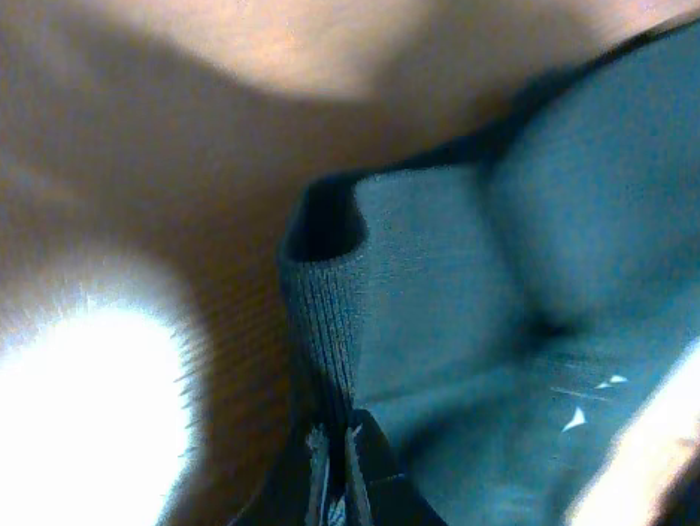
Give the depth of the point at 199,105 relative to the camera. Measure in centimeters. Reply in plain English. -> Its depth is about 15.2 cm.
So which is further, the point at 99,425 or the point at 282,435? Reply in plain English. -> The point at 282,435, it's more distant.
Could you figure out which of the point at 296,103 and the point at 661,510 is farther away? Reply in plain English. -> The point at 661,510 is more distant.
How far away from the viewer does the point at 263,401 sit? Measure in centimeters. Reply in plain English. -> Estimated at 17.2 cm.
